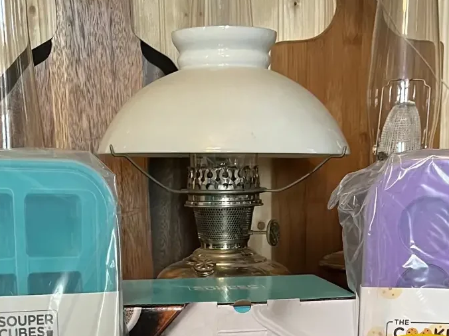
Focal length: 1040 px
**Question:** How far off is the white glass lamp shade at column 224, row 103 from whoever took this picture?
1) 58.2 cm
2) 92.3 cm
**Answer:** 2

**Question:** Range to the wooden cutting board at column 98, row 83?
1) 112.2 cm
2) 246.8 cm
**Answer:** 1

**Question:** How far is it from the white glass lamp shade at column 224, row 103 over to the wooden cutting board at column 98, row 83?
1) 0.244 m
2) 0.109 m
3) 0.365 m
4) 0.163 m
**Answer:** 1

